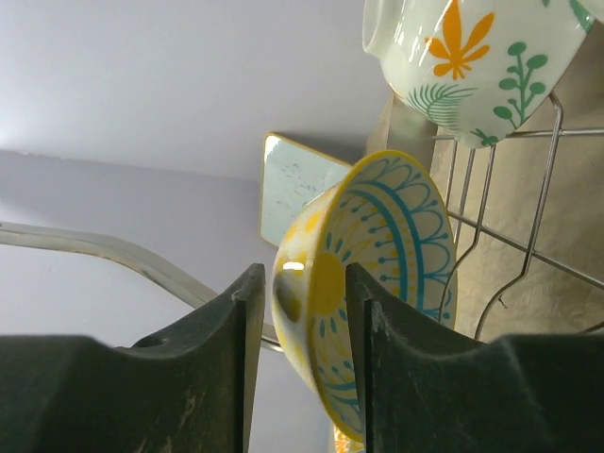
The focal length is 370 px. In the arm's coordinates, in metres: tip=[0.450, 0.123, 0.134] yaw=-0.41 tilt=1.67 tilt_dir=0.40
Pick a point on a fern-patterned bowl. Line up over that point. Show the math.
Fern-patterned bowl: at (475, 65)
Spot straight below the gripper: (305, 270)
Offset right in the image ~ 0.081 m
Offset up in the image ~ -0.017 m, after correcting for the viewing angle (in raw pixels, the point is above the landing spot)
Image right, in the arm's axes = (cos(yaw), sin(yaw)) = (cos(-0.41), sin(-0.41)) = (0.917, -0.399)
Image up, in the arm's axes = (-sin(yaw), cos(yaw)) = (0.399, 0.917)
Move = offset right * image right + offset up * image up = 0.081 * (0.917, -0.399) + (-0.017) * (0.399, 0.917) = (0.067, -0.048) m
Target = tip + move = (0.450, 0.123) + (0.067, -0.048) = (0.517, 0.075) m
Distance to move = sqrt(0.067**2 + (-0.048)**2) = 0.082 m
Lined up already (within 0.02 m)? 0.082 >= 0.02, so no
